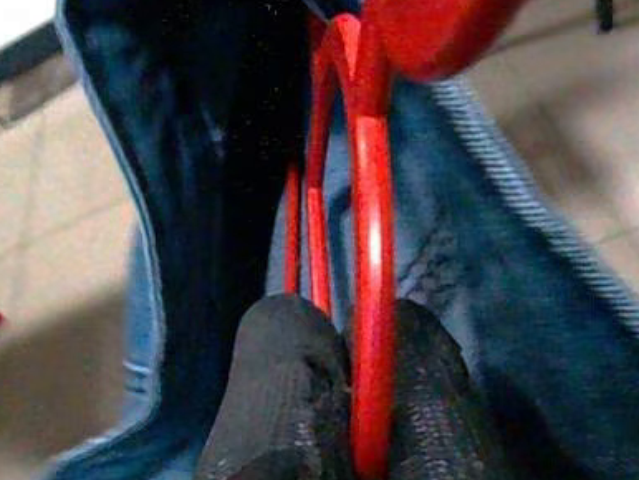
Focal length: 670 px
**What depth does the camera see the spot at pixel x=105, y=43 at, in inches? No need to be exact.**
Approximately 5 in

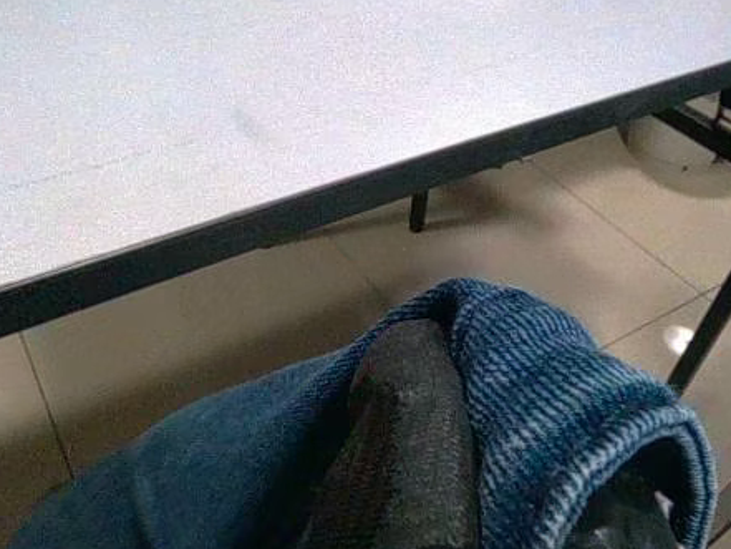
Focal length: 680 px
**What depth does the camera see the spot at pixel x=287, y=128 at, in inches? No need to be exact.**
Approximately 9 in

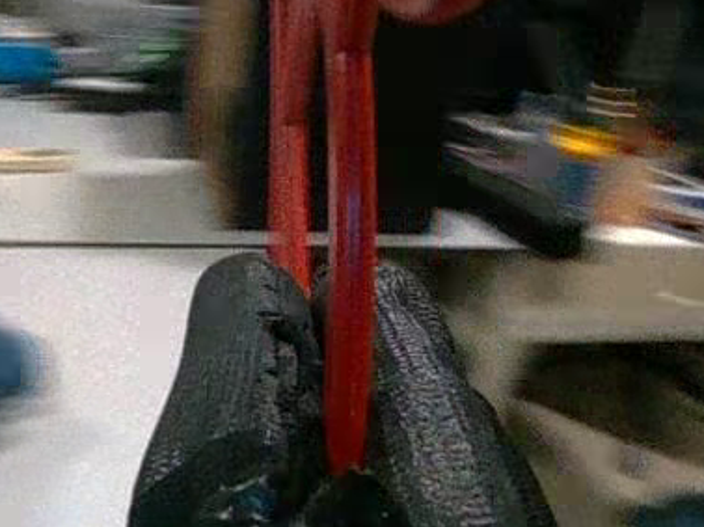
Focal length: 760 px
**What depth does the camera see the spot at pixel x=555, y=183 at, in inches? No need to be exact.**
Approximately 38 in

